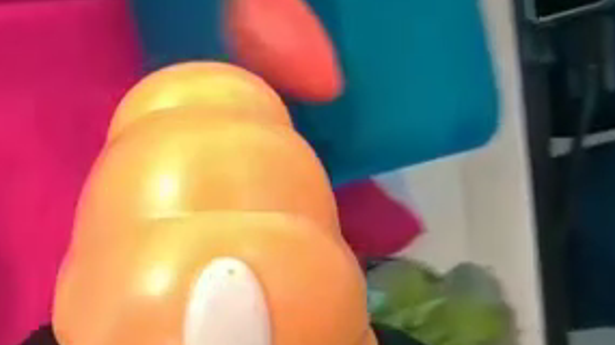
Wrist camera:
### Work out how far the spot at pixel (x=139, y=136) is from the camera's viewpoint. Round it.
approx. 9 centimetres

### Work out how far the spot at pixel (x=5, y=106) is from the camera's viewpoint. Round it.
approx. 24 centimetres

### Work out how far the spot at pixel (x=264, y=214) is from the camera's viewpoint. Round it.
approx. 9 centimetres

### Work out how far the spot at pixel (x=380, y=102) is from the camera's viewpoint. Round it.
approx. 34 centimetres

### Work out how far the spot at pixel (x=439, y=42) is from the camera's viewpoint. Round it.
approx. 32 centimetres

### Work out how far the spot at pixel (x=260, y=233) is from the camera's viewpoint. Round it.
approx. 9 centimetres

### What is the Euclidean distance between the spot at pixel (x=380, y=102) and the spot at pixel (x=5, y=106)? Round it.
approx. 17 centimetres

